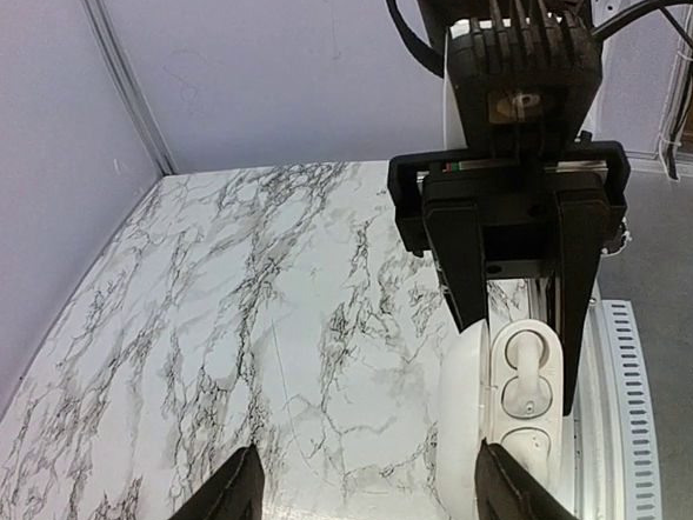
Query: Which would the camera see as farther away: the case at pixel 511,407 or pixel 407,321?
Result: Pixel 407,321 is further.
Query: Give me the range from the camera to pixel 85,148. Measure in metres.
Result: 0.626 metres, roughly.
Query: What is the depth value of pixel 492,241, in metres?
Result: The camera is 0.166 metres from pixel 492,241.
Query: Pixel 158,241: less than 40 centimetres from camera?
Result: No.
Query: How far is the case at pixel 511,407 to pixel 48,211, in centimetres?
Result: I'd say 74.1 centimetres.
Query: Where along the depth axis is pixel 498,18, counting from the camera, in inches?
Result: About 2.9 inches.
